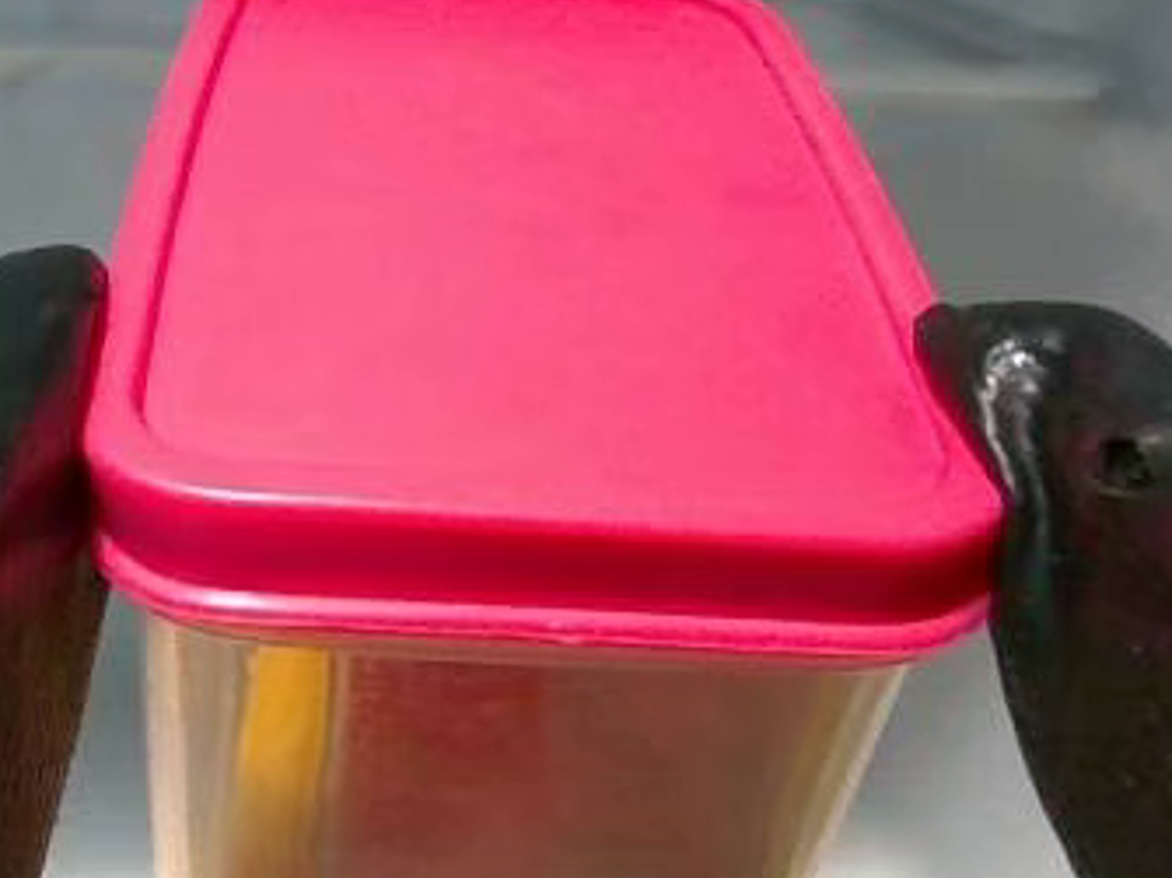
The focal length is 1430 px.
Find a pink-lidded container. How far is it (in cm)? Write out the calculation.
Location: (547, 508)
Edges: (95, 485), (993, 538)
Size in pixels = √((993 − 95)² + (538 − 485)²) = 900 px
Real size ≈ 5.1 cm
Depth = focal length × real size ÷ size in pixels = 1430 × 5.1 ÷ 900 = 8.1 cm
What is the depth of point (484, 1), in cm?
13.9
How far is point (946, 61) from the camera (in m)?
0.250
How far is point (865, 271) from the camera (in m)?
0.104
